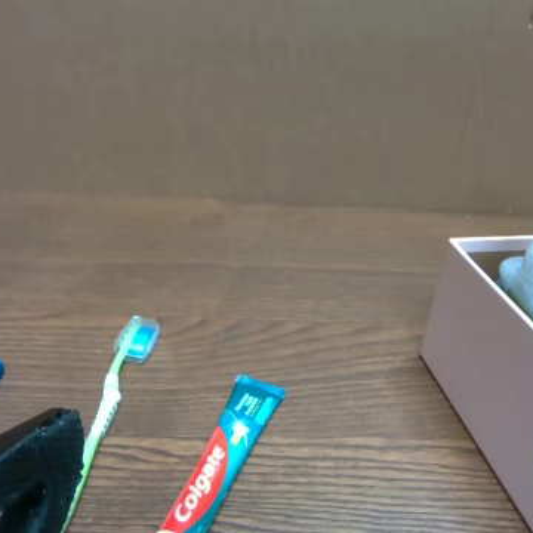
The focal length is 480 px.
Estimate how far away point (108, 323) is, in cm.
38.2
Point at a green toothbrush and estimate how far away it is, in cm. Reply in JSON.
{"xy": [138, 335], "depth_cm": 35.8}
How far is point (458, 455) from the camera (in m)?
0.298
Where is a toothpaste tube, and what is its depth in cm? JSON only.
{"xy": [256, 397], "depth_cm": 31.5}
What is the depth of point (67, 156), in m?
0.575
